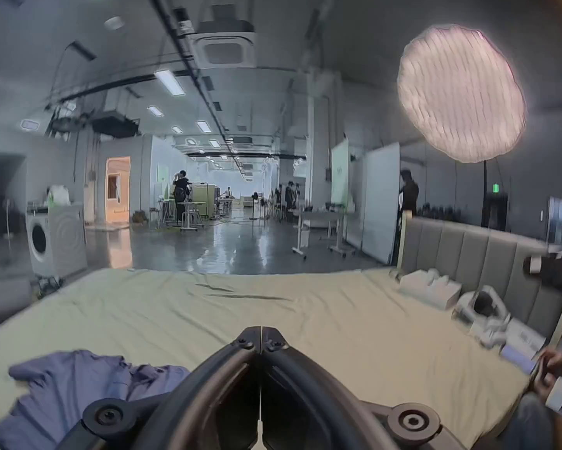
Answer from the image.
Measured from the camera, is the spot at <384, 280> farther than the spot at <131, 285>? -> Yes
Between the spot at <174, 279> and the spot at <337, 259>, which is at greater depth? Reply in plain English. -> Looking at the spot at <174, 279> and the spot at <337, 259>, the one further back is the spot at <337, 259>.
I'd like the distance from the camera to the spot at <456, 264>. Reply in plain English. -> The depth of the spot at <456, 264> is 91.3 centimetres.
